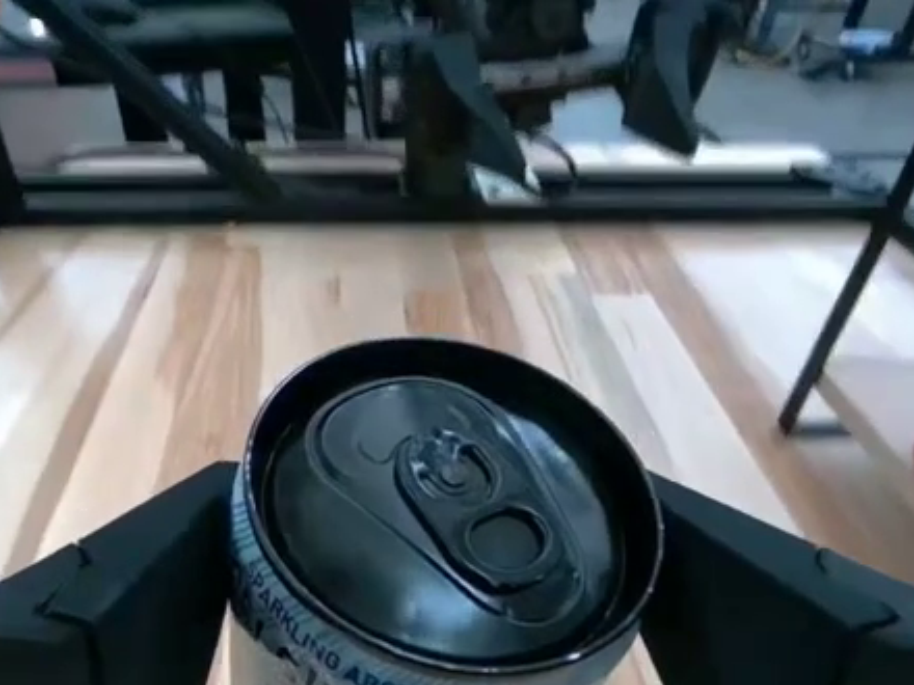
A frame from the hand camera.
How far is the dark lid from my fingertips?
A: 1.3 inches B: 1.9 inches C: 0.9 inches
C
